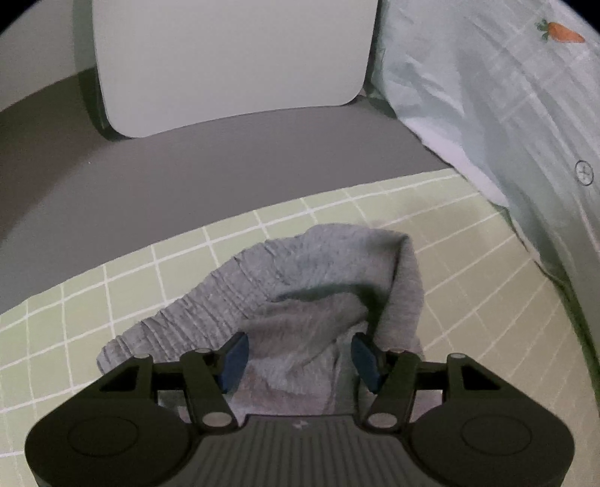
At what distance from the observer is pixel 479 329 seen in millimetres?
233

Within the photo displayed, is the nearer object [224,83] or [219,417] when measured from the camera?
[219,417]

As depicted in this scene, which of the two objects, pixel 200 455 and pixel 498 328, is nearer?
pixel 200 455

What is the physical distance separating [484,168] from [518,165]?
0.198 ft

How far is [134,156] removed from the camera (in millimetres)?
276

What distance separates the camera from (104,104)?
228 mm

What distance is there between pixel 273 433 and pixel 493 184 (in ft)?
1.395

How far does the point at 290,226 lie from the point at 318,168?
0.331ft

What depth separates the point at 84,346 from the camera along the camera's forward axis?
16.0cm

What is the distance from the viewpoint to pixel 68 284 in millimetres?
182

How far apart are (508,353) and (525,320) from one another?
57 mm

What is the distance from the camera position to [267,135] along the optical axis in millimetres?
330

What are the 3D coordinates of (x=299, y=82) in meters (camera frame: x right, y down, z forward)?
(-0.015, -0.274, 0.345)

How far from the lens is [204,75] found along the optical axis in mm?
273

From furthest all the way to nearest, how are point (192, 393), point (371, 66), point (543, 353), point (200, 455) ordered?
point (371, 66) > point (543, 353) > point (192, 393) > point (200, 455)

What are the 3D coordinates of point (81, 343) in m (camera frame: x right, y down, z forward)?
(-0.176, 0.056, 0.160)

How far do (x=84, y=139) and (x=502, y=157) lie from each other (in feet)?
1.916

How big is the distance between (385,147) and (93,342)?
1.330 ft

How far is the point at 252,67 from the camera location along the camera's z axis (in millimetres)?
295

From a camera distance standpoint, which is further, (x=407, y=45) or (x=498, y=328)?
(x=407, y=45)

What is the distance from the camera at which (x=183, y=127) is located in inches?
12.53

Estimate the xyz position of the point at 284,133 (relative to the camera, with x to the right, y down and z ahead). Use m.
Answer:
(-0.033, -0.181, 0.339)

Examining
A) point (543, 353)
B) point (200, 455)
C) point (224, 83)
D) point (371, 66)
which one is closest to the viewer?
point (200, 455)
